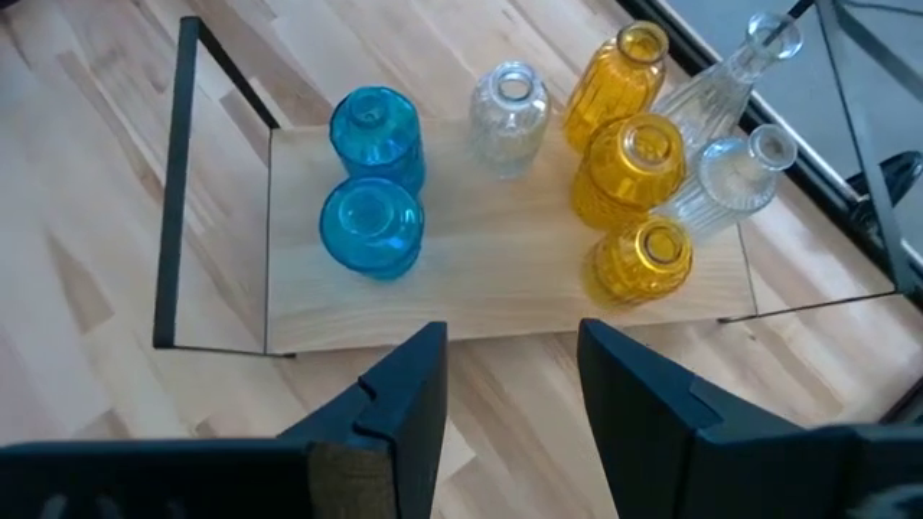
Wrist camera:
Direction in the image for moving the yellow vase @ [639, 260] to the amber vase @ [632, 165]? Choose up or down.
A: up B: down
A: up
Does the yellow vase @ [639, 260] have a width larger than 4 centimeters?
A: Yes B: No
A: Yes
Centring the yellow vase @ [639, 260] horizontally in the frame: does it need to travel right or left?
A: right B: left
B: left
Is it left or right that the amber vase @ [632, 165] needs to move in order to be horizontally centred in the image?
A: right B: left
B: left
